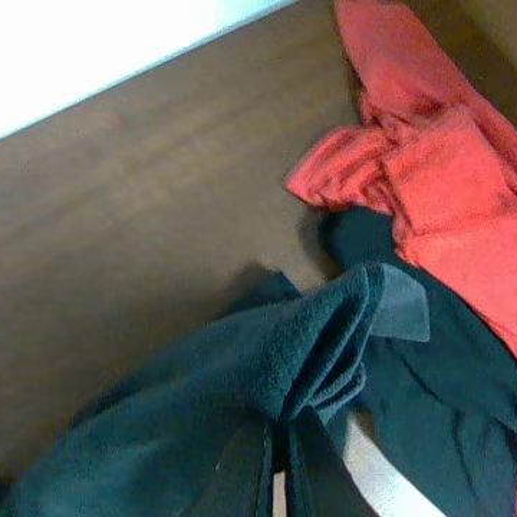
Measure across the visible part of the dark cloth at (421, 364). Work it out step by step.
Physical span ~ 13.1 cm
Edge pixels: (369, 412), (476, 315)
Span in the image = sqrt((476 - 369)**2 + (412 - 315)**2) = 144 px
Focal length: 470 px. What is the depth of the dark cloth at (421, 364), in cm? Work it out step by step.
Distance from the camera = focal length * physical span / span in the image = 470 * 13.1 / 144 = 42.8 cm
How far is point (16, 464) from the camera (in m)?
0.39
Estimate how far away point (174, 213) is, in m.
0.47
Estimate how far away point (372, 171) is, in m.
0.48
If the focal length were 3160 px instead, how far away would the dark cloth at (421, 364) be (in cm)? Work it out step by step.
Distance from the camera = focal length * physical span / span in the image = 3160 * 13.1 / 144 = 287.5 cm
